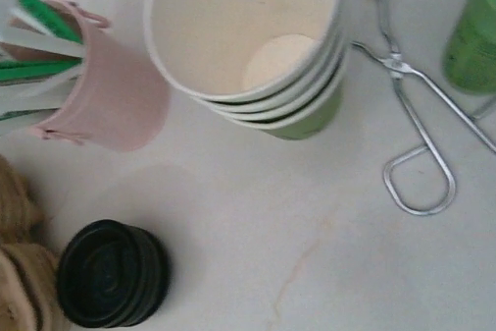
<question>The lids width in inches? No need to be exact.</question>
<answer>The lids has a width of 4 in.</answer>
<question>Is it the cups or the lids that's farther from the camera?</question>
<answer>Of the cups and the lids, the more remote from the camera is the lids.</answer>
